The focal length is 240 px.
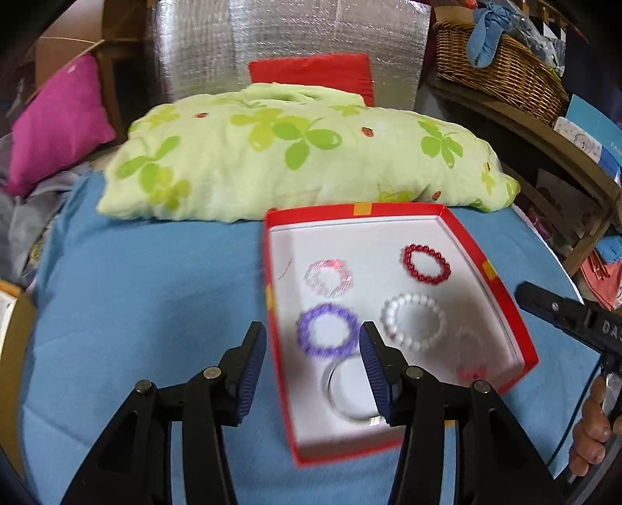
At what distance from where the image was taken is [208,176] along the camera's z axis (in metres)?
0.27

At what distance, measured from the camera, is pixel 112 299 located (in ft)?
0.73

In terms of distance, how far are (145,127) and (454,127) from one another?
1.861ft

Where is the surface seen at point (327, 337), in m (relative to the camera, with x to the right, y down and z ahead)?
(0.015, 0.063, 0.207)

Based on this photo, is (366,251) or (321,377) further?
(366,251)

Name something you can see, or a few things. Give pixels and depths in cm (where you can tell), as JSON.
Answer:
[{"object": "clear bangle", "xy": [350, 392]}, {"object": "wicker basket", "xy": [501, 65]}, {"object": "red cushion", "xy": [311, 74], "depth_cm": 58.8}, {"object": "green leaf-print pillow", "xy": [303, 155], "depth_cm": 28.0}, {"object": "pink cushion", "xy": [58, 124]}, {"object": "red box", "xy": [501, 295], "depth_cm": 22.1}]

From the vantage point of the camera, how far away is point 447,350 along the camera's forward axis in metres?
0.20

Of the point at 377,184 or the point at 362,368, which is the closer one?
the point at 362,368

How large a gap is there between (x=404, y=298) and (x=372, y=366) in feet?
0.49

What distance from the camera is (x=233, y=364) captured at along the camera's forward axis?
8.3 centimetres

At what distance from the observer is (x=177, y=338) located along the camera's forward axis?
0.20 meters

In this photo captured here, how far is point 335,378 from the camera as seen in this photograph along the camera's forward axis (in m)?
0.18

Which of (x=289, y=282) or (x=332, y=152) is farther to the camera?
(x=332, y=152)

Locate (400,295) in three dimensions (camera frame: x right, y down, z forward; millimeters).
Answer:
(95, 30, 238)

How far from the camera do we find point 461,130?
34.3 centimetres

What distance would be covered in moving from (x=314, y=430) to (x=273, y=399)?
43 millimetres

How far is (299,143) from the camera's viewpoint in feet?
0.90

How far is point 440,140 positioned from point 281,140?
9.95 inches
